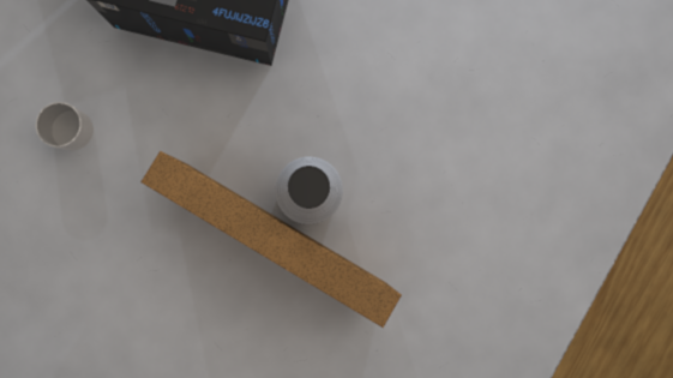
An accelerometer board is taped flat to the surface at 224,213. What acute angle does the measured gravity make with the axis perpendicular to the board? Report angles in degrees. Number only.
0
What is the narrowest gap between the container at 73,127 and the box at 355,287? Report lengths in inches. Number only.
3.5
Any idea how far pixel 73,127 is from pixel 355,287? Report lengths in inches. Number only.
12.2
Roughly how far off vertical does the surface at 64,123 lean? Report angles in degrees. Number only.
89
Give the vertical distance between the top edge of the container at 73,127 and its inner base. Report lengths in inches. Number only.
1.3
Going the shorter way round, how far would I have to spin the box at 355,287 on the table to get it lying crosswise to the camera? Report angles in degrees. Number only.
30
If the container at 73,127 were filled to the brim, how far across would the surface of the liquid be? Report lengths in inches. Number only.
1.5
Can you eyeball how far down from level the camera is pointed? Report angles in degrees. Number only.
86
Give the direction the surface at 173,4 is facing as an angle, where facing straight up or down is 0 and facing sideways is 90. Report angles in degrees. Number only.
0
